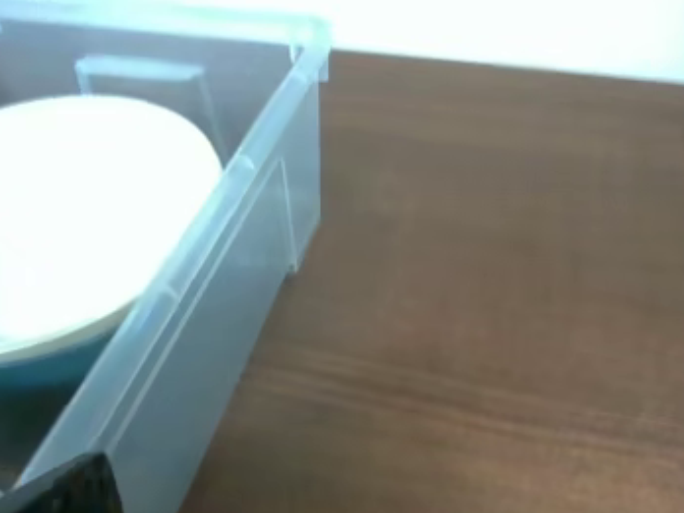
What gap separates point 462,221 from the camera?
459 mm

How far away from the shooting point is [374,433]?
33.9 cm

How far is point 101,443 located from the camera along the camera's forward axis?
0.21 meters

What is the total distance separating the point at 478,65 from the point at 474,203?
8.90 inches

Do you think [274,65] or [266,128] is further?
[274,65]

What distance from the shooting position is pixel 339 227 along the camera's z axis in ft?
1.52

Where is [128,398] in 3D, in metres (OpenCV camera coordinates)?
(-0.071, 0.048, 0.228)

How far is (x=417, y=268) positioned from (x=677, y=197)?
21.4 centimetres

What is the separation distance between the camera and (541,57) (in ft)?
2.02

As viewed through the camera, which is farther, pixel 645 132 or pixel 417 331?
pixel 645 132

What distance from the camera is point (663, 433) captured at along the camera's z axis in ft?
1.05

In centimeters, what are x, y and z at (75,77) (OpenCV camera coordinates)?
(-18.4, -12.6, 47.2)

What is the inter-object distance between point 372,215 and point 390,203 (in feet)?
0.06

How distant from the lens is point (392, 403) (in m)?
0.35

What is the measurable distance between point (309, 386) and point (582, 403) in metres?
0.15

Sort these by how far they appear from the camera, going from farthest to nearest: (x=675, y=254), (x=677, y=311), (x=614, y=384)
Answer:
(x=675, y=254)
(x=677, y=311)
(x=614, y=384)

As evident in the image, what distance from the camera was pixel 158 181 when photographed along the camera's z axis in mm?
432

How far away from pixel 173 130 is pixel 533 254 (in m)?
0.25

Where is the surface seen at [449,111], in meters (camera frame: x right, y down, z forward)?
(0.098, -0.132, 0.572)

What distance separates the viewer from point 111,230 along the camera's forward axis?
429 mm

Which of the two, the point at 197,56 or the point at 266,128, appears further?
the point at 197,56

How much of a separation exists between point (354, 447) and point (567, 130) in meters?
0.35

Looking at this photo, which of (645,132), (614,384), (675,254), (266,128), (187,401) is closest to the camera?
(187,401)
